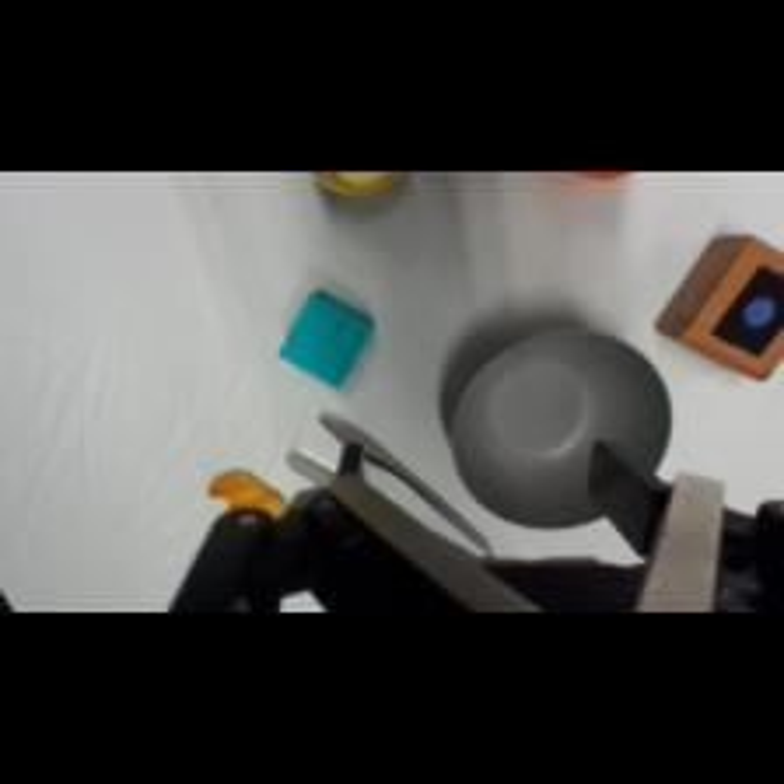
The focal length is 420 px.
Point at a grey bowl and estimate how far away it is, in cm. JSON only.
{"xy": [526, 428], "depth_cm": 40.0}
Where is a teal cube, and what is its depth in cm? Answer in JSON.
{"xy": [327, 337], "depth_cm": 33.0}
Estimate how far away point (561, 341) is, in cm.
35.1
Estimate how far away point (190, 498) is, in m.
0.429
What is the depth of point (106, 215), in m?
0.349
